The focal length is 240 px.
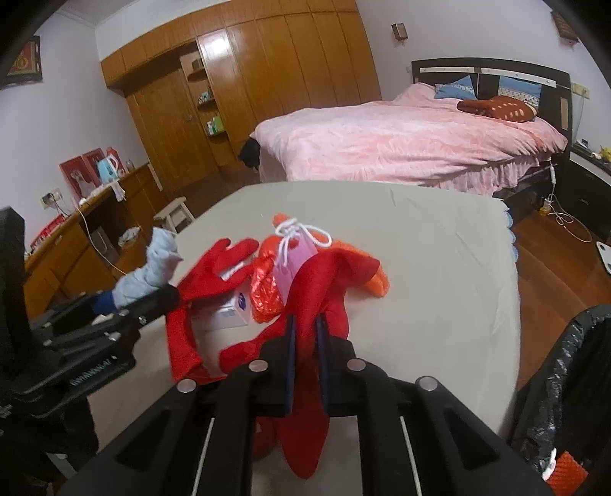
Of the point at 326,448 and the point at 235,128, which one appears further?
the point at 235,128

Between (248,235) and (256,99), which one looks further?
(256,99)

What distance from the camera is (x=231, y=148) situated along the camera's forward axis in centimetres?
287.5

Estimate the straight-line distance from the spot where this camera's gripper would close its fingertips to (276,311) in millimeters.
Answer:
91

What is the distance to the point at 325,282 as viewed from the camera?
4.96 inches

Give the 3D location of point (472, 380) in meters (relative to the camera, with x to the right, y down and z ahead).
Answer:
(0.122, 0.088, 0.122)

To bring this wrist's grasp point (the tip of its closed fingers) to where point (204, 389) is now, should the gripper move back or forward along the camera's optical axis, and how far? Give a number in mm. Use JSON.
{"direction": "back", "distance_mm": 62}

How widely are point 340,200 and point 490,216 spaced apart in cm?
24.2

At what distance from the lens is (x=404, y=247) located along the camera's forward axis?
252 mm

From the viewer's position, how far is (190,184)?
3299 millimetres

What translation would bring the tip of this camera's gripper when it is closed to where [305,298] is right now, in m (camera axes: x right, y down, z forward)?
(-0.002, -0.017, -0.010)

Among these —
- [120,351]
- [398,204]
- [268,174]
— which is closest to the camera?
[120,351]

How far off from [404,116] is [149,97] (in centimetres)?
358.5

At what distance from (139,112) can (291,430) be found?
4101mm

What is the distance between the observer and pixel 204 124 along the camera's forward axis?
2.627 meters

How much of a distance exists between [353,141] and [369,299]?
559 mm

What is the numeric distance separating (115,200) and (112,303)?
1.698 m

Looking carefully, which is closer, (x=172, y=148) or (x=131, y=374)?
(x=131, y=374)

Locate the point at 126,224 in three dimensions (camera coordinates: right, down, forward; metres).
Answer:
(-1.368, -0.271, 1.394)

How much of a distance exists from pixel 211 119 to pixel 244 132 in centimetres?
55.8

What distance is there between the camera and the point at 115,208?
1264mm

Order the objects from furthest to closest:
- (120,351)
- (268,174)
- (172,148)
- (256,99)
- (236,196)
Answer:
(172,148) > (256,99) > (268,174) > (236,196) > (120,351)

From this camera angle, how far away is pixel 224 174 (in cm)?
305.9

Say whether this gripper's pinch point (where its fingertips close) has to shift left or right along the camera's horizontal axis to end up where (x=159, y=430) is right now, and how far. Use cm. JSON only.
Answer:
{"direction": "left", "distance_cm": 4.5}

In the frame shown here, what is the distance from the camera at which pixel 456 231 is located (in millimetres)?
248

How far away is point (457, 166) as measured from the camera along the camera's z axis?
1.921ft

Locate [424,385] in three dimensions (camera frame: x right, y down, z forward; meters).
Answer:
(0.039, 0.042, 0.063)
